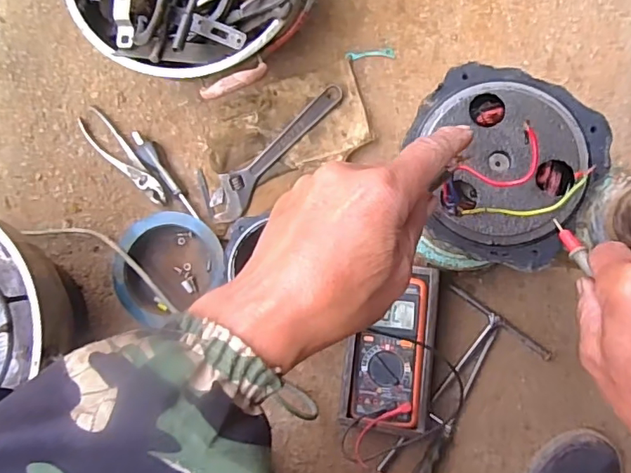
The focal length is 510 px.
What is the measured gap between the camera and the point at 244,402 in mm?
224

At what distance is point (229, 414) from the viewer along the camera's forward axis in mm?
209

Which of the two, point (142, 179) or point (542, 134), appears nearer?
point (542, 134)

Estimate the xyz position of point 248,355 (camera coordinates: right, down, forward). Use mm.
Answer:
(-29, 51, 222)

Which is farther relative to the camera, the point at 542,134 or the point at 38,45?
the point at 38,45

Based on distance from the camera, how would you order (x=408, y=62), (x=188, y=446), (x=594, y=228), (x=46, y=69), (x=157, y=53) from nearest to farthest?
(x=188, y=446), (x=594, y=228), (x=157, y=53), (x=408, y=62), (x=46, y=69)

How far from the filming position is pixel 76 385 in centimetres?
22.1

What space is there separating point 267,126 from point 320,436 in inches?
17.06

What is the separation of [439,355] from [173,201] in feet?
1.42

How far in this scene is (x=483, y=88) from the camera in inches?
15.25

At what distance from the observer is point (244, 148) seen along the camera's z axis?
726 millimetres

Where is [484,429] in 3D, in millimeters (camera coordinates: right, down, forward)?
(220, 250, 669)

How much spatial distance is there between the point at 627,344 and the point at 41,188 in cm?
80.4

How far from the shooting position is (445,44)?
714mm

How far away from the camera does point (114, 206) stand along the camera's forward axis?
0.77 metres

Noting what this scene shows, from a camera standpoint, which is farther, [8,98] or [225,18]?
[8,98]

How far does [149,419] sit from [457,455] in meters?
0.57

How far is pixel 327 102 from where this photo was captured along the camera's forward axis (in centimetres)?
71.9

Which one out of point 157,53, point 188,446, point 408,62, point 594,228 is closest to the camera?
point 188,446

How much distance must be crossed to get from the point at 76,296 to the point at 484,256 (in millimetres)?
624

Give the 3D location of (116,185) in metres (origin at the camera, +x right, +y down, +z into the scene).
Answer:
(-0.302, -0.079, 0.774)

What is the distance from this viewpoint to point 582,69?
2.241ft

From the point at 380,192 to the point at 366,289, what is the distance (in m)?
0.05
